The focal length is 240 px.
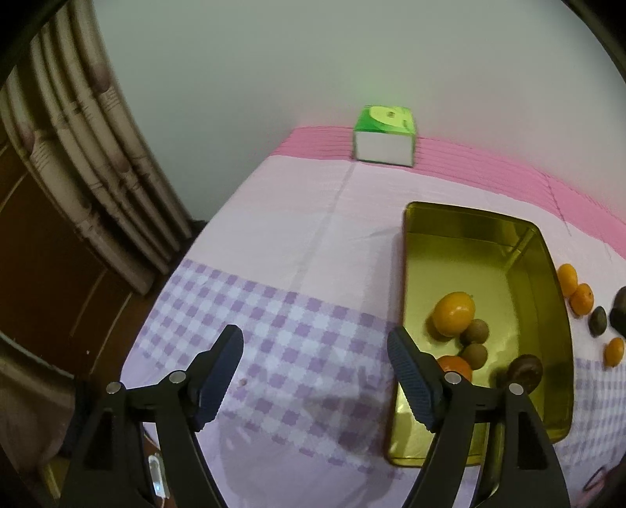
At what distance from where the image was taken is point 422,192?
0.296 meters

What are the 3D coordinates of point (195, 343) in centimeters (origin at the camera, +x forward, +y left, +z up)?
(21.5, 12.0, -8.0)

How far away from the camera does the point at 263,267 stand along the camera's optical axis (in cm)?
25.6

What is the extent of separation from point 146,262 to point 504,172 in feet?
3.953

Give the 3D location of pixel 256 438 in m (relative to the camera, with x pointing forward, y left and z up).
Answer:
(0.157, 0.047, -0.145)

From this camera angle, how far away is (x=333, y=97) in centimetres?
38.8

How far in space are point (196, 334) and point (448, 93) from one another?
0.524 m

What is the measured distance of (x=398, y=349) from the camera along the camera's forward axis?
9.6cm

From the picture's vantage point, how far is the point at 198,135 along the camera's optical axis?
0.578 m

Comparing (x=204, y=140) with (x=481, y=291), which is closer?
(x=481, y=291)

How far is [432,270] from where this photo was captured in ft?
0.734

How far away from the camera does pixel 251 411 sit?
172 millimetres

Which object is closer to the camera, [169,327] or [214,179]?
[169,327]

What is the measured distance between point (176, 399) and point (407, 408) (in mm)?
170

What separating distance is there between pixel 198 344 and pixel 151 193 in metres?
0.861

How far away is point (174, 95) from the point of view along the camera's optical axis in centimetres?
46.7

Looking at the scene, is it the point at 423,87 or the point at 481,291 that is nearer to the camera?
the point at 481,291

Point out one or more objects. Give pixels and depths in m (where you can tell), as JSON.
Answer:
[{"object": "tin", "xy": [470, 219], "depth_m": 0.214}, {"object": "dark fruit", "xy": [524, 371]}]
